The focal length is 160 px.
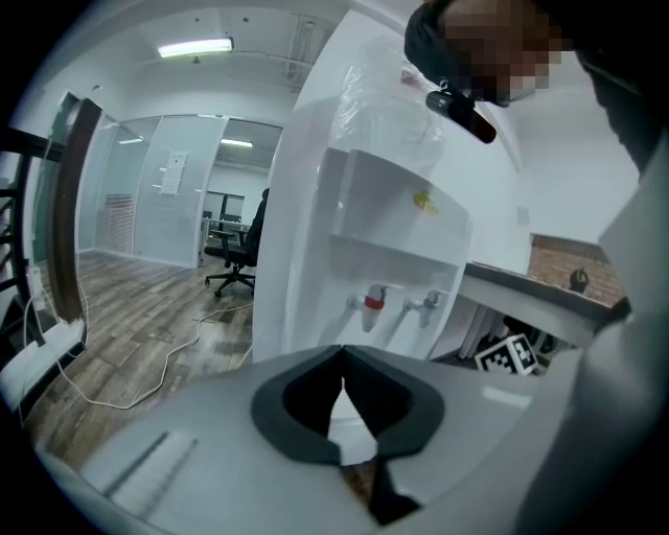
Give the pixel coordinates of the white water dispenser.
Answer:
[386, 210]

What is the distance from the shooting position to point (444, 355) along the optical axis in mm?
952

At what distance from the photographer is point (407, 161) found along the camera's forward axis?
8.95 inches

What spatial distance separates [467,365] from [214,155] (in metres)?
3.657

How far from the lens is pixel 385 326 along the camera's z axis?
260 mm

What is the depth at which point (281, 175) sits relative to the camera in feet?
1.251

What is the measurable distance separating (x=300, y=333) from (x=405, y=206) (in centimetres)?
20.6

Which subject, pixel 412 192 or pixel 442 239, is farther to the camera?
pixel 442 239

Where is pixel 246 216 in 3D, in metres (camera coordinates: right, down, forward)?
(-2.701, -1.498, 4.186)

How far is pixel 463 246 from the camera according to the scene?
230mm

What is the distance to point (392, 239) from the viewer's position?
182 millimetres

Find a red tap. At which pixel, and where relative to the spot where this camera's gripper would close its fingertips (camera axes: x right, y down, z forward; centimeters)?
[373,305], offset (3.5, -0.8, 7.0)

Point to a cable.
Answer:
(152,392)

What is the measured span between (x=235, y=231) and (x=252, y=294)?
796 millimetres

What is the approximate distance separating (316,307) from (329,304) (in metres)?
0.035

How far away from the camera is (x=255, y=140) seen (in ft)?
9.470

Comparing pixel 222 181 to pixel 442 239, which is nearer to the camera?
pixel 442 239

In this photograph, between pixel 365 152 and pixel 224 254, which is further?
pixel 224 254

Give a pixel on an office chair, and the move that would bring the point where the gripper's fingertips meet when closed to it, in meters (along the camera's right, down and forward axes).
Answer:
[244, 251], offset (-0.947, -0.213, 1.343)

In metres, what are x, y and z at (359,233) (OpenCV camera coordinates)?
(0.024, -0.037, 0.169)

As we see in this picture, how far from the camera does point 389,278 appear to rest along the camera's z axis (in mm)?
234
